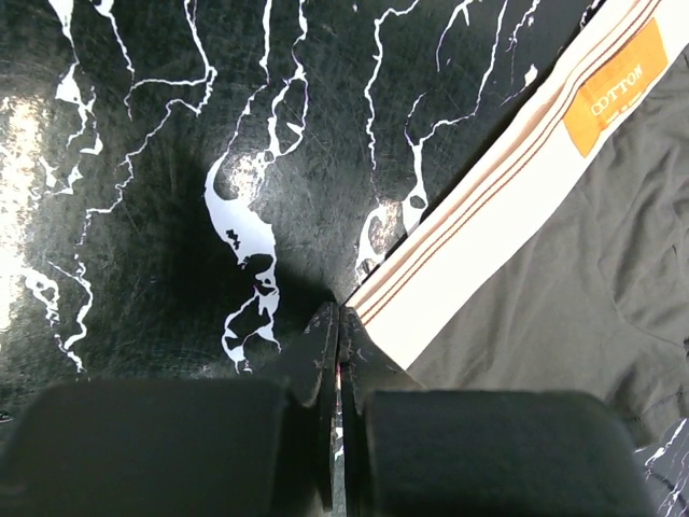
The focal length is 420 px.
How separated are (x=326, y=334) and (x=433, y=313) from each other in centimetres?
6.5

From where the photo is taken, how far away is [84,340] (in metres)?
0.121

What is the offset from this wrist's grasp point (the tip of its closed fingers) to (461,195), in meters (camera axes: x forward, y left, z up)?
(0.010, -0.046, 0.045)

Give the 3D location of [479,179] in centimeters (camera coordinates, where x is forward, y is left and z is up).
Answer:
(16.1, -5.1, 3.2)

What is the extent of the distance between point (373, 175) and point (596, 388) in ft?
0.647

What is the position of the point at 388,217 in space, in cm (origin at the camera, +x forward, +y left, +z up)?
(15.1, -1.5, 1.6)

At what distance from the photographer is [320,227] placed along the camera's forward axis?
0.142 meters

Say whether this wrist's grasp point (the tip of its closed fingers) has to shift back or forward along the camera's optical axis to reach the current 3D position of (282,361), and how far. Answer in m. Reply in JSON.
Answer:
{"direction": "back", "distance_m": 0.055}

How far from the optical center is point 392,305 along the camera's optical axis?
0.529 ft

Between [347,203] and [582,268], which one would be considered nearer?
[347,203]

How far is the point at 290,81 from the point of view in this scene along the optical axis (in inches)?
4.86

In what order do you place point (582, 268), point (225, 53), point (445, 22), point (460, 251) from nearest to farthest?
point (225, 53) → point (445, 22) → point (460, 251) → point (582, 268)

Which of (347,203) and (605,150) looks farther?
(605,150)

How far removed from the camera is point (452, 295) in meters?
0.172

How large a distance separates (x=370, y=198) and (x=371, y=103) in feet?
0.102

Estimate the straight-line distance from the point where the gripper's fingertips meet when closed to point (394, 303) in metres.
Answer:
0.024

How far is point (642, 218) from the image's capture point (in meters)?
0.208

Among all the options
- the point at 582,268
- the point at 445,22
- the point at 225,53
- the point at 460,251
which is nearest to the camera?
the point at 225,53

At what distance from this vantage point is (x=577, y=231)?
7.53 inches

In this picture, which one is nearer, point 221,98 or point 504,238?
point 221,98

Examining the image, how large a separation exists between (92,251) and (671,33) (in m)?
0.235

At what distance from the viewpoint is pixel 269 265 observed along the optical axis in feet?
0.453

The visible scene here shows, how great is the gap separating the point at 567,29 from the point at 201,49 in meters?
0.137

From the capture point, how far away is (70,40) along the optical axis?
0.100m

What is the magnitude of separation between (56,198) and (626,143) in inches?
8.68

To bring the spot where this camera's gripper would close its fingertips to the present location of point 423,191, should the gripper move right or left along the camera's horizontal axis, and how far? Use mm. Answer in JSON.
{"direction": "right", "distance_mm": 30}

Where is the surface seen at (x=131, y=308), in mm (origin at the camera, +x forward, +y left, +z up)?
(124, 64, -14)
